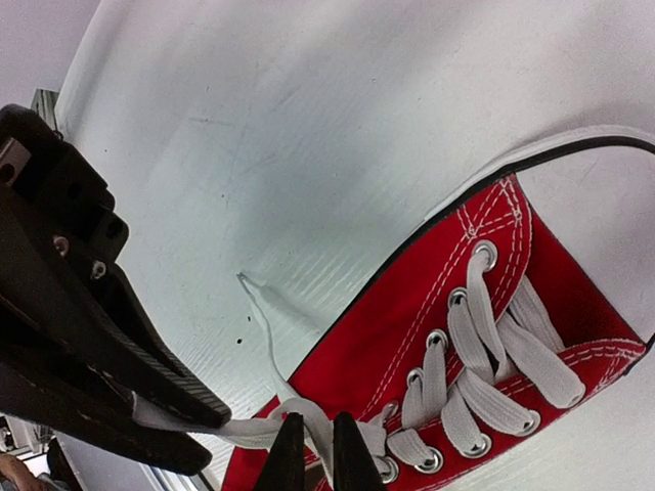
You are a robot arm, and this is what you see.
what's the real distance pixel (303, 258) to pixel (366, 335)
Tell me briefly. -> The real-world distance between pixel (303, 258) and pixel (366, 335) is approximately 0.06 m.
What's the distance from my viewpoint to pixel (366, 335)? Tell me briefly. -> Along the camera's viewing axis, pixel (366, 335) is 0.13 m out.
What's nearer the camera in this picture, pixel (142, 184) or pixel (533, 413)? Tell me briefly. -> Out of pixel (142, 184) and pixel (533, 413), closest to the camera is pixel (533, 413).
Please tell me whether pixel (475, 350) or pixel (303, 258) is farther from the camera. Tell me briefly. -> Ranking pixel (475, 350) and pixel (303, 258) by depth, the farther comes out as pixel (303, 258).
Camera-wise, pixel (58, 261) or pixel (441, 380), which is closer? Tell me briefly. -> The nearer to the camera, of pixel (58, 261) and pixel (441, 380), is pixel (58, 261).
How far is pixel (142, 184) located from pixel (533, 413)? Tell me briefly. -> The distance separating pixel (142, 184) and pixel (533, 413) is roughly 0.29 m.
